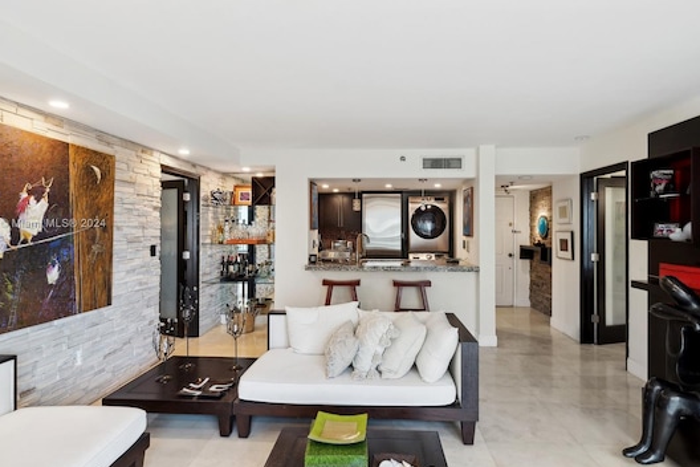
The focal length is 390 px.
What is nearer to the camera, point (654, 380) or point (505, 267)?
point (654, 380)

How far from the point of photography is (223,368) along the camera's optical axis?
3461 mm

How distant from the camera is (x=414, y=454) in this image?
2.00 metres

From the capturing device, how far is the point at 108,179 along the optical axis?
11.9 ft

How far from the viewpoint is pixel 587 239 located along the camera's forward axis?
500 centimetres

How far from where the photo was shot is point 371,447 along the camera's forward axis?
6.75ft

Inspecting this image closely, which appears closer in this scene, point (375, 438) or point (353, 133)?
point (375, 438)

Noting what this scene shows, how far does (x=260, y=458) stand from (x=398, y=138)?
349cm

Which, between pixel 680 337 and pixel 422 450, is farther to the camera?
pixel 680 337

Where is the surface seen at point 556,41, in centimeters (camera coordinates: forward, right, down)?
(217, 117, -109)

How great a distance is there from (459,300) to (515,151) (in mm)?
2125

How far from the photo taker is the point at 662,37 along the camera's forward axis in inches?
83.5

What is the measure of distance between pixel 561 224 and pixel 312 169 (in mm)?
3651

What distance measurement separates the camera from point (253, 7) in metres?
1.90

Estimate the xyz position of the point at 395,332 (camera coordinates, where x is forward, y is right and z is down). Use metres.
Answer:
(3.03, 0.35, 0.75)

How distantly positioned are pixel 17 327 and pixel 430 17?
328 centimetres

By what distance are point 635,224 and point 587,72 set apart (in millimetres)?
1392

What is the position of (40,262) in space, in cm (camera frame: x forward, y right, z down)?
(293, -224, 20)

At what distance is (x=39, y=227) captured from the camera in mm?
2905

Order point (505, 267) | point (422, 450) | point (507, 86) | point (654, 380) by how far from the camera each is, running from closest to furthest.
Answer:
point (422, 450), point (654, 380), point (507, 86), point (505, 267)

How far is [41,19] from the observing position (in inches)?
81.0

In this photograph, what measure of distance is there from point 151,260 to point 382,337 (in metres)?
2.81

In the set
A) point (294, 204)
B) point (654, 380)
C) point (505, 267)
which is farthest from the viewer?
point (505, 267)
